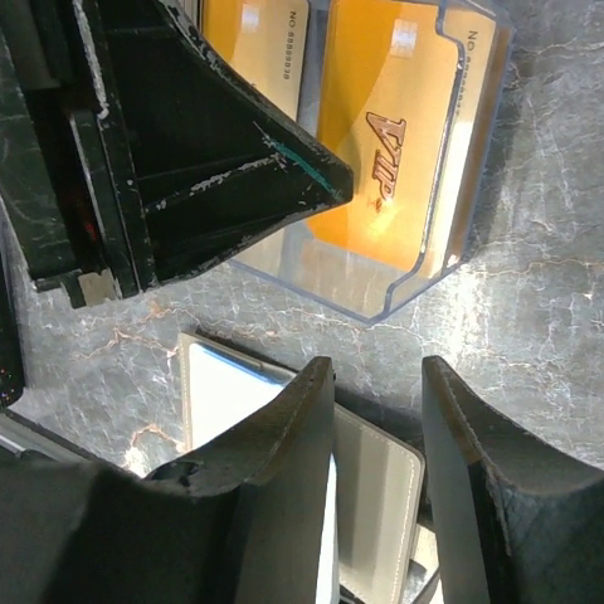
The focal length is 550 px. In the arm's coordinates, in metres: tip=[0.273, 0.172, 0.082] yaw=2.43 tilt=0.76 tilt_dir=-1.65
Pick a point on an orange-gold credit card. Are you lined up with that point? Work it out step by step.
Orange-gold credit card: at (390, 72)
Going straight down, the gripper lands at: (475, 298)
Offset right in the picture ≈ -0.024 m
Offset up in the picture ≈ 0.081 m
Picture right, in the arm's axes = (cos(yaw), sin(yaw)) = (cos(2.43), sin(2.43)) = (-0.757, 0.653)
Picture up, in the arm's axes = (-sin(yaw), cos(yaw)) = (-0.653, -0.757)
Move = offset right * picture right + offset up * picture up = -0.024 * (-0.757, 0.653) + 0.081 * (-0.653, -0.757) = (-0.035, -0.077) m
Goal = tip + move = (0.273, 0.172) + (-0.035, -0.077) = (0.238, 0.095) m
Length of the move = sqrt((-0.035)^2 + (-0.077)^2) = 0.085 m
Lined up (within 0.02 m)? 0.085 >= 0.02, so no
